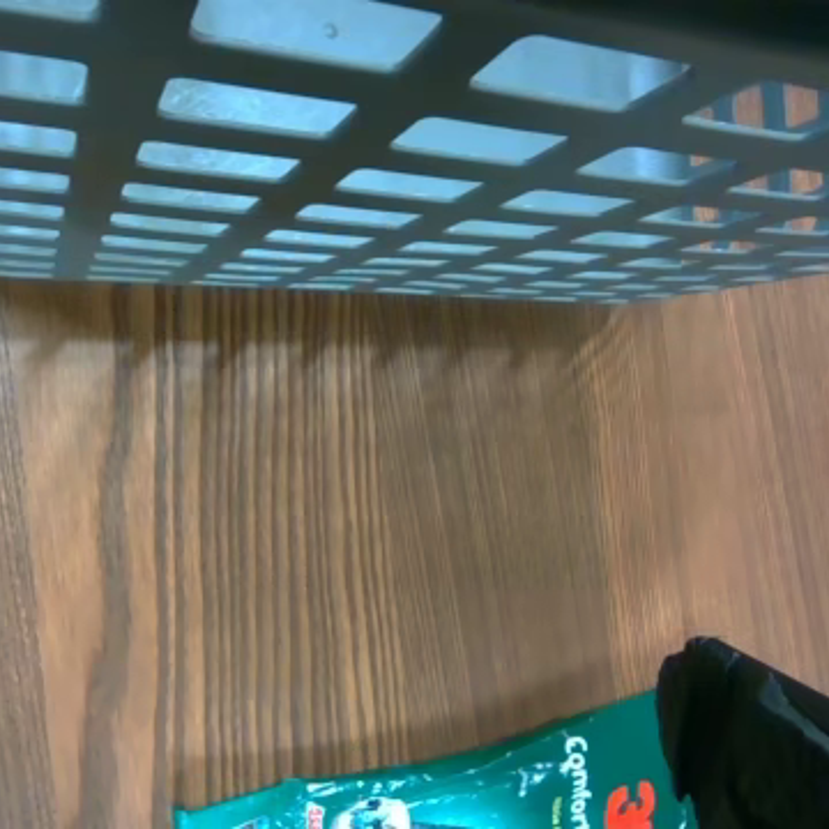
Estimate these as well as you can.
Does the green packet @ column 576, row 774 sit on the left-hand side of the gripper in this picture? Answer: Nope
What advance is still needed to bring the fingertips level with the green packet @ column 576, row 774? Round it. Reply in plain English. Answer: 17 cm ahead.
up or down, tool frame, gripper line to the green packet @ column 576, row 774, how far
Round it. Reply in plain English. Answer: 23 cm down relative to the gripper axis.
